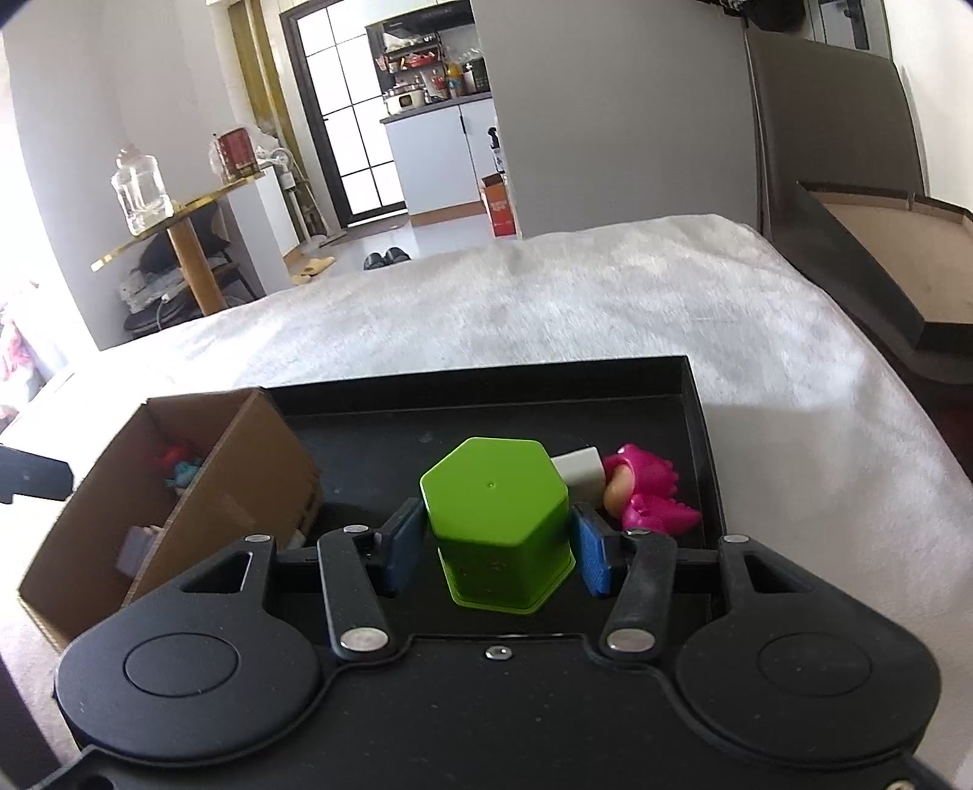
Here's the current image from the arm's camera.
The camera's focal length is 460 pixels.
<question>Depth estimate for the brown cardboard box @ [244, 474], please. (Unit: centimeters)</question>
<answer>Looks like 21.0 cm.</answer>
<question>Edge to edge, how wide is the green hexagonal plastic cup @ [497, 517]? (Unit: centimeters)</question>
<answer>Something like 3.9 cm.</answer>
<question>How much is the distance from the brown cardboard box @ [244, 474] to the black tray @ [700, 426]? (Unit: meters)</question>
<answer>It's about 0.252 m.</answer>
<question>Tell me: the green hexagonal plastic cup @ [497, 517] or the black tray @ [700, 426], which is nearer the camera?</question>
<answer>The nearer one is the green hexagonal plastic cup.</answer>
